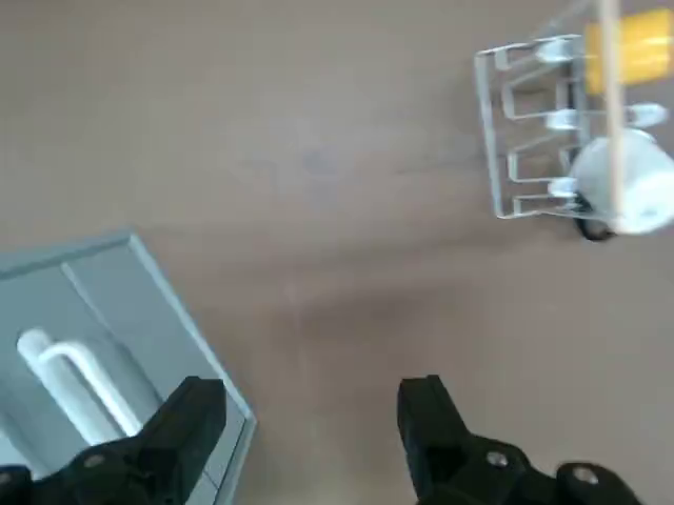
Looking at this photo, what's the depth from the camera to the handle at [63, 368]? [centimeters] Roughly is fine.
35cm
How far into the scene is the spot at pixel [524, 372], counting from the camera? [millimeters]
628mm
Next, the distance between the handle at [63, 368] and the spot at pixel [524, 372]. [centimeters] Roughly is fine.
60cm
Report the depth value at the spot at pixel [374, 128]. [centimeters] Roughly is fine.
56cm
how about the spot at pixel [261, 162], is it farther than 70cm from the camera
nope
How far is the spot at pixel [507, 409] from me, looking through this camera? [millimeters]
639mm
